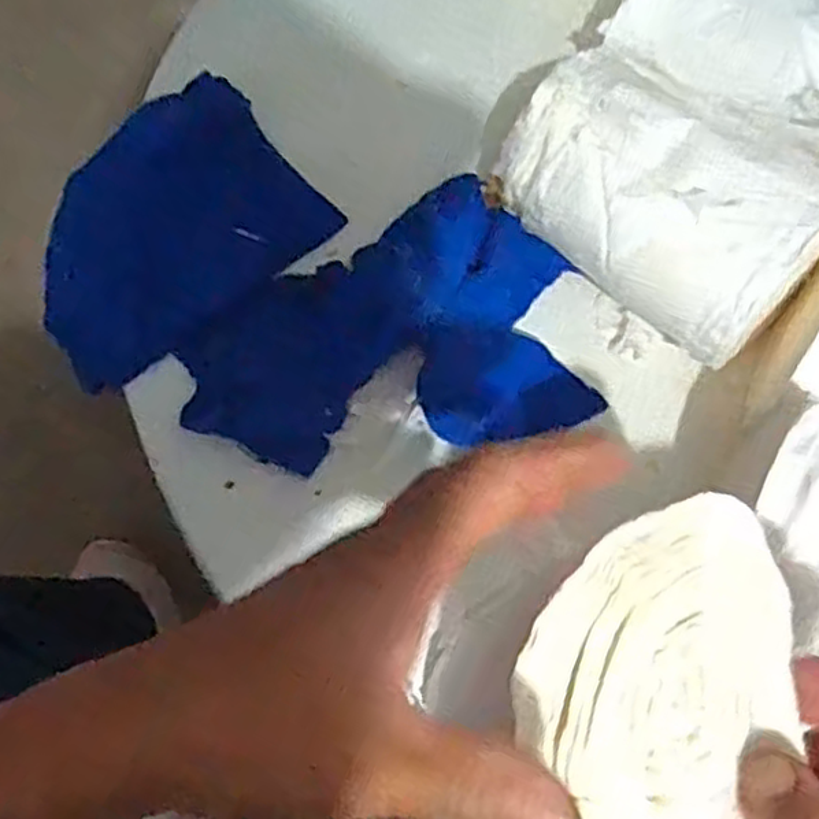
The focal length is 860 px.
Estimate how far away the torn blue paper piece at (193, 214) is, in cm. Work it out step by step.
Edge pixels: (43, 322), (279, 153)
Physical span ≈ 16.6 cm
Apparent span = √((279 - 43)² + (322 - 153)²) = 290 px
Depth = focal length × physical span / apparent span = 860 × 16.6 / 290 = 49.2 cm
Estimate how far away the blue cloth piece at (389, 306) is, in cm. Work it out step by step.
Edge pixels: (184, 367), (570, 268)
Physical span ≈ 21.6 cm
Apparent span = √((570 - 184)² + (367 - 268)²) = 398 px
Depth = focal length × physical span / apparent span = 860 × 21.6 / 398 = 46.7 cm
